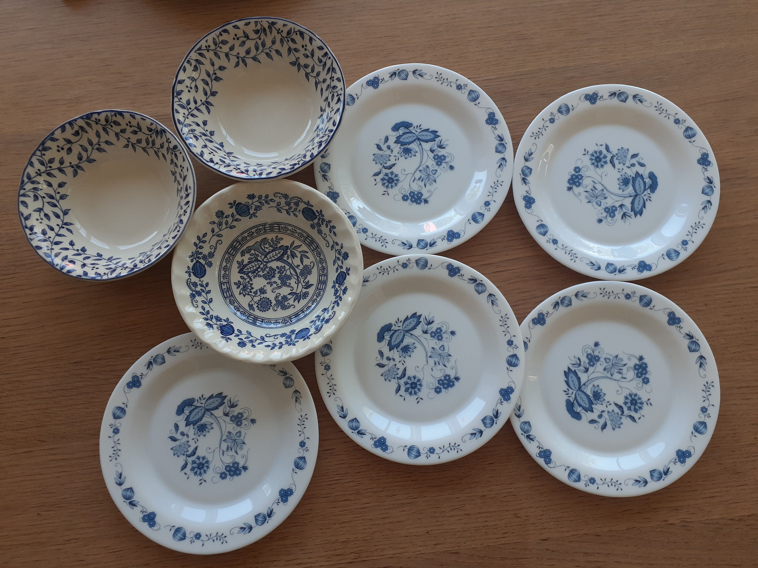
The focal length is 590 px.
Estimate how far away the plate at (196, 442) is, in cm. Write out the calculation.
Opposite edges: (191, 332), (191, 553)
Actual span: about 19.9 cm
Span in pixels = 553 - 332 = 221 px
Distance = focal length * actual span / span in pixels = 590 * 19.9 / 221 = 53.1 cm
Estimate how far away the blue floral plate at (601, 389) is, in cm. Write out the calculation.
Opposite edges: (613, 282), (613, 497)
Actual span: about 19.6 cm
Span in pixels = 497 - 282 = 215 px
Distance = focal length * actual span / span in pixels = 590 * 19.6 / 215 = 53.8 cm
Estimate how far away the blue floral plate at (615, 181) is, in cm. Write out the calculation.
Opposite edges: (512, 181), (718, 181)
Actual span: about 19.8 cm
Span in pixels = 718 - 512 = 206 px
Distance = focal length * actual span / span in pixels = 590 * 19.8 / 206 = 56.7 cm
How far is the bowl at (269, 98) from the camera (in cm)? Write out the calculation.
Opposite edges: (171, 98), (345, 98)
Actual span: about 16.6 cm
Span in pixels = 345 - 171 = 174 px
Distance = focal length * actual span / span in pixels = 590 * 16.6 / 174 = 56.3 cm
